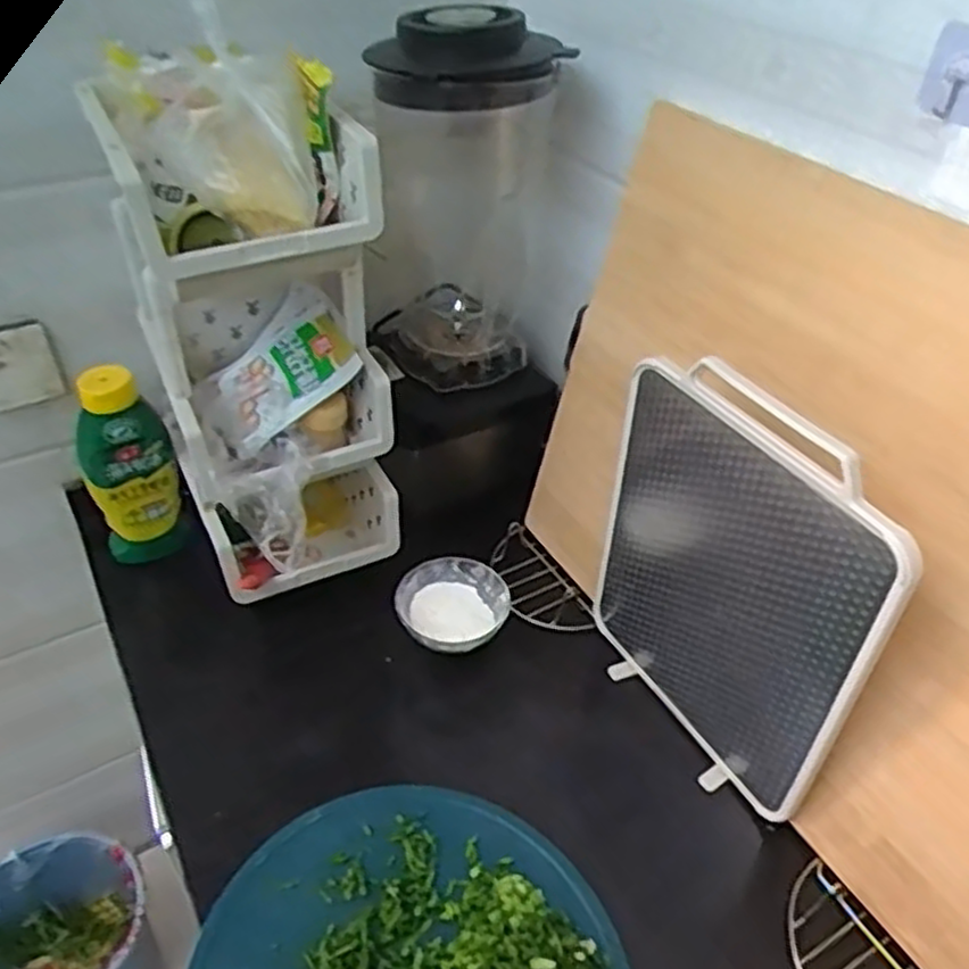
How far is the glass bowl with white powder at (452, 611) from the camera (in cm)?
90.6
